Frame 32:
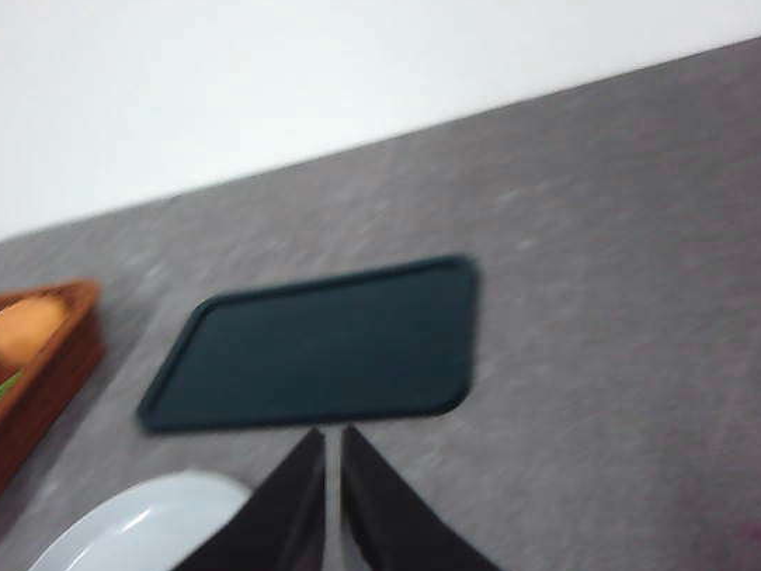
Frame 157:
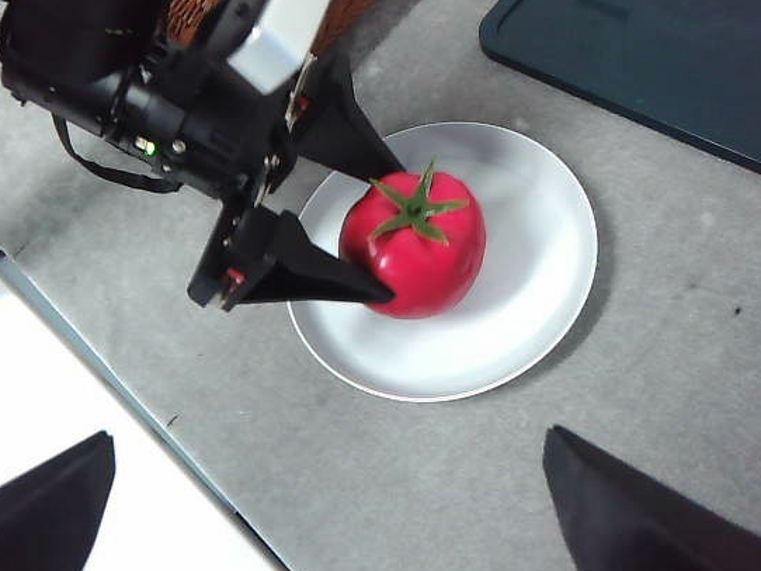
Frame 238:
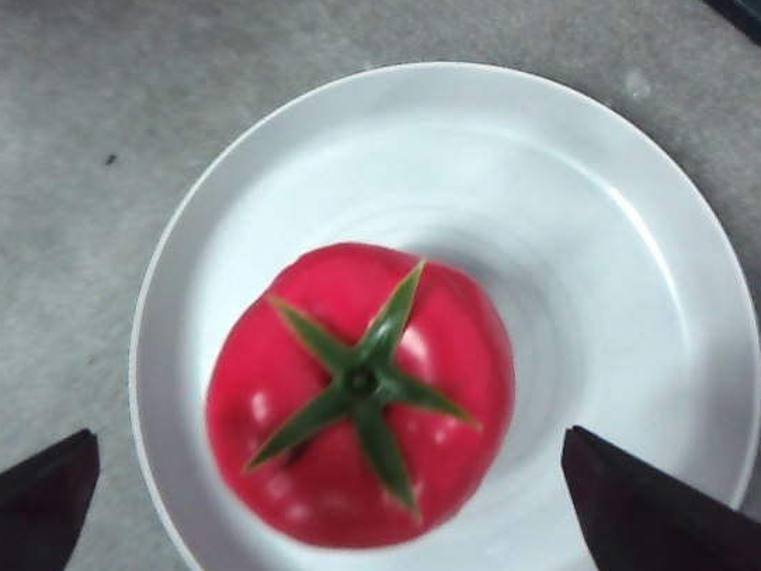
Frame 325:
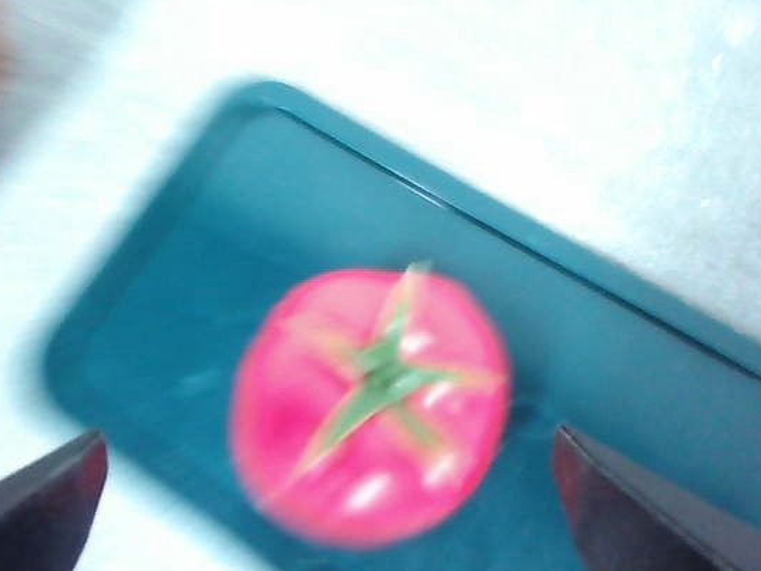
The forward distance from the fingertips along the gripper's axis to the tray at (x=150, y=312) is 5 in.
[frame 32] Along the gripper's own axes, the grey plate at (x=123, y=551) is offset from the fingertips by 5 in left, 9 in down and 8 in forward.
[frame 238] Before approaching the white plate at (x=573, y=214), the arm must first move 3 in right and 1 in up.
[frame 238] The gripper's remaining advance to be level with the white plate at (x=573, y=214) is 4 in.
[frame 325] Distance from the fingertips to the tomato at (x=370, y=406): 2 in.
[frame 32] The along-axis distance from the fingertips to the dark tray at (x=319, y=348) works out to 13 in.
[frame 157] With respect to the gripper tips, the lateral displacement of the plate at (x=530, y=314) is 4 in right.
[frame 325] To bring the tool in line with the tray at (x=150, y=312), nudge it left.
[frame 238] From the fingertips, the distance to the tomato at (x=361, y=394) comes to 1 in.
